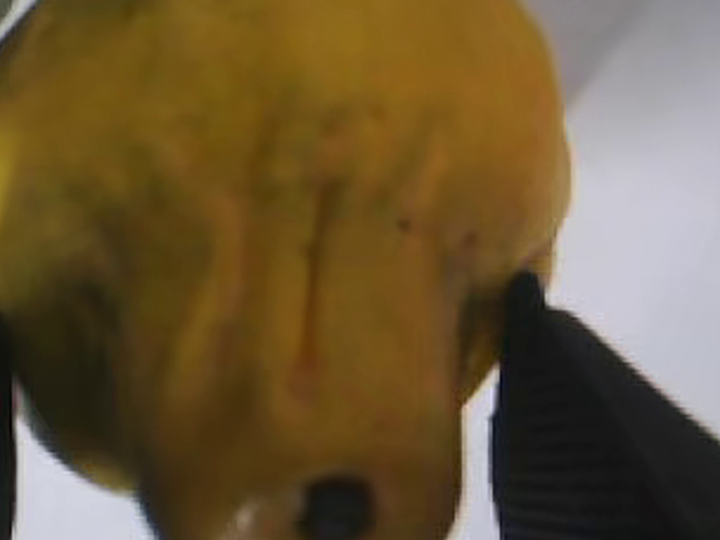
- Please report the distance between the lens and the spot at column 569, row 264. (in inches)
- Around 6.8 in.
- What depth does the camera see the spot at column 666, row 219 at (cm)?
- Around 16.7 cm.
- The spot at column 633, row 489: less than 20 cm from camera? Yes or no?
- Yes.
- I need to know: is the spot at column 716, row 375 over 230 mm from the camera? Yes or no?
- No.
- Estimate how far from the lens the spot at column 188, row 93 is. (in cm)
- Around 11.1 cm.
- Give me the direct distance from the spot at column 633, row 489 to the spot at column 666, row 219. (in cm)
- Around 8.5 cm.
